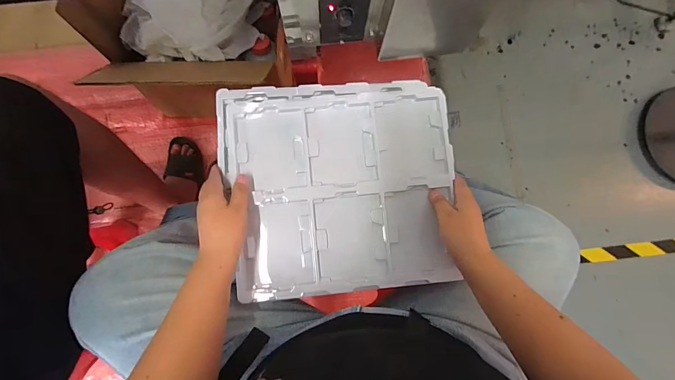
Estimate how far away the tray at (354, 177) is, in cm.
47.6
